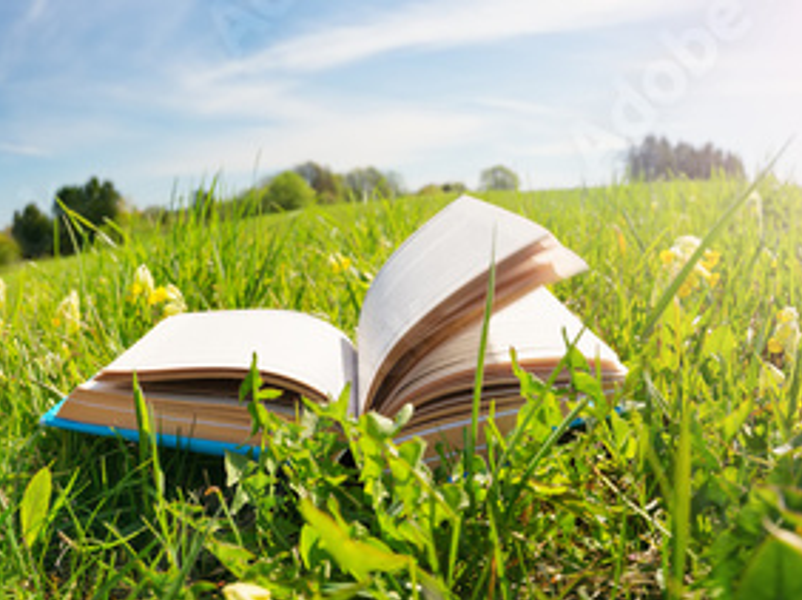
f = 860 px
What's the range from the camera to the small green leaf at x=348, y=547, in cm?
35.7 cm

